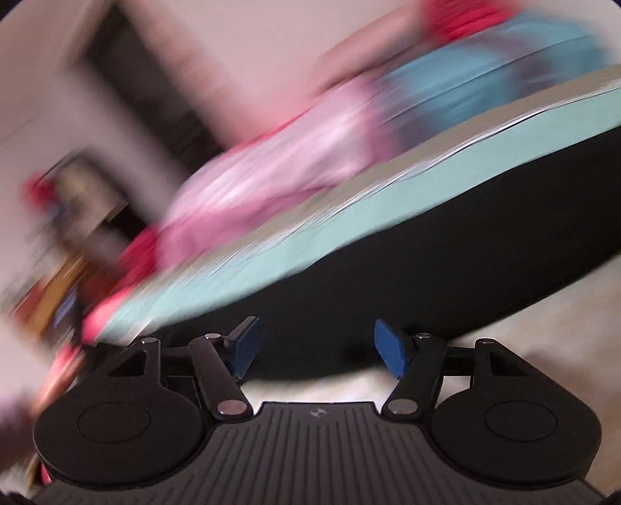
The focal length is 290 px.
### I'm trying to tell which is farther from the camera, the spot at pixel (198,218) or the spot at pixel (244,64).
The spot at pixel (244,64)

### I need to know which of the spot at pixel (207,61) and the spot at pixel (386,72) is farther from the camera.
The spot at pixel (207,61)

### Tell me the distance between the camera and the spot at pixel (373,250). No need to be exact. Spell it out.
One foot

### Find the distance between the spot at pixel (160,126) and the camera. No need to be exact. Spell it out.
Six feet

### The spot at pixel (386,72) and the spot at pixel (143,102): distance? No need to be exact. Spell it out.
Six feet

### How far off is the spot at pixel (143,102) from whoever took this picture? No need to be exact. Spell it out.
Six feet

